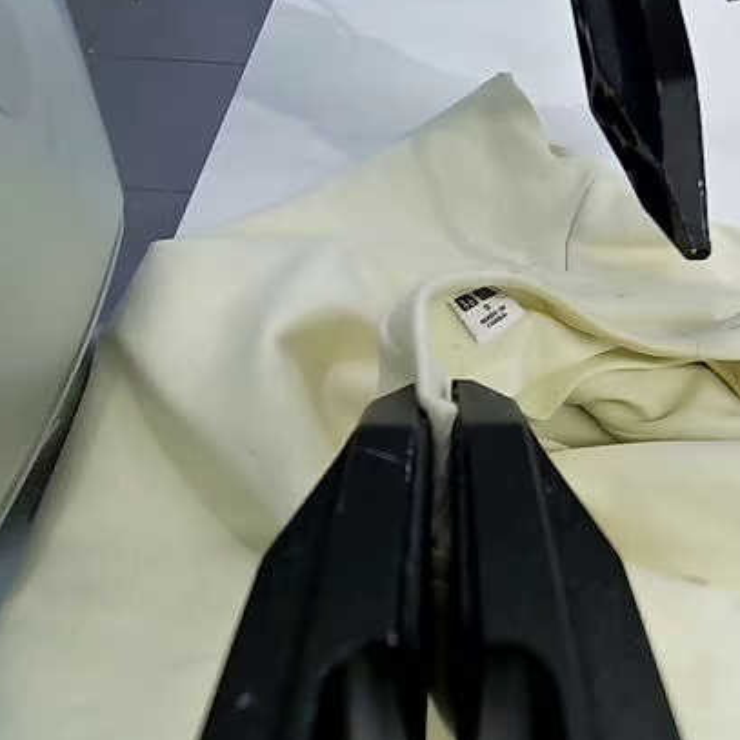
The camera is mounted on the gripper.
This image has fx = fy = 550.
Query: Please work out how wide the neck label is.
Result: Roughly 14 millimeters
Query: Say the depth of the neck label.
Result: Roughly 149 millimeters
